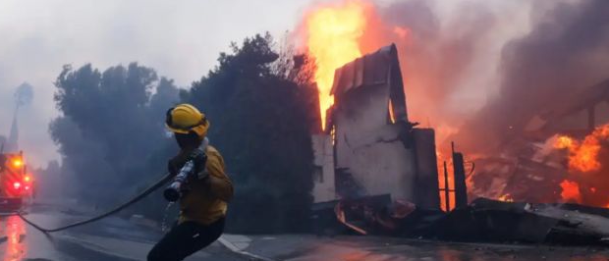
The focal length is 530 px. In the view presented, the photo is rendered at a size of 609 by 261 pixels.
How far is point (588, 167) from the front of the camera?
22228 millimetres

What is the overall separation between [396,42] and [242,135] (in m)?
13.0

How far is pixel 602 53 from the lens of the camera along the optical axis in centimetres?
2641

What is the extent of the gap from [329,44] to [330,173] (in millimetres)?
7205

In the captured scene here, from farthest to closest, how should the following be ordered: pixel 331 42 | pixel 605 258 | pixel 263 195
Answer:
pixel 331 42 > pixel 263 195 > pixel 605 258

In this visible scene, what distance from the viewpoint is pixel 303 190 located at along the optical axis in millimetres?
17342

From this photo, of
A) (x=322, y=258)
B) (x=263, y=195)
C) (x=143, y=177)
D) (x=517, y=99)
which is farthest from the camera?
(x=143, y=177)

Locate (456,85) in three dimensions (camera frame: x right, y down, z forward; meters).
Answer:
(8.88, -2.62, 31.23)

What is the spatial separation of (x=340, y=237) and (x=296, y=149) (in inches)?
231

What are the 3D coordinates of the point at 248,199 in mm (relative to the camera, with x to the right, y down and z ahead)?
(-1766, 2163, 16610)

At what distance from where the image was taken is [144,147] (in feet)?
151

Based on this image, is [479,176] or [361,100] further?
[479,176]

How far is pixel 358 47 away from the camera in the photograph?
24.5 m

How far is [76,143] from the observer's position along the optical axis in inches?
2284

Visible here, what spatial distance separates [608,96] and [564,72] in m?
3.43

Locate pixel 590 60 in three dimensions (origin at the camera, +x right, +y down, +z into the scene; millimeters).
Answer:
(14343, -3519, 26767)

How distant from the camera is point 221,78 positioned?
889 inches

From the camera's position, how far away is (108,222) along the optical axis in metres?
18.3

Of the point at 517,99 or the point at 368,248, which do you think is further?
the point at 517,99

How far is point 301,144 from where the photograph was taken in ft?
60.9

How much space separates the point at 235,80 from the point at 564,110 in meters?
15.2

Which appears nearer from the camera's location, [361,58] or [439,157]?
[361,58]

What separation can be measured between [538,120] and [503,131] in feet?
5.78
